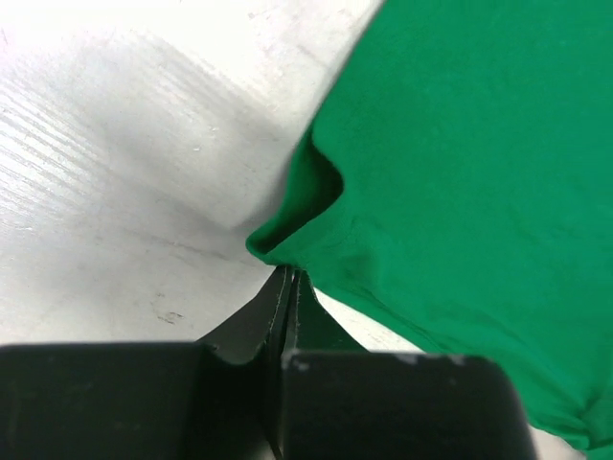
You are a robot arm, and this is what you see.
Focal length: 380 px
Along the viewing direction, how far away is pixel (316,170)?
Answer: ~16.2 centimetres
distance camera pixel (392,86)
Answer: ~16.2 centimetres
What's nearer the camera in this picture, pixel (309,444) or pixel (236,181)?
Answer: pixel (309,444)
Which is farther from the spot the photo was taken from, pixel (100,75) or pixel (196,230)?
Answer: pixel (196,230)
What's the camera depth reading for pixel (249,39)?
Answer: ~13.2 centimetres
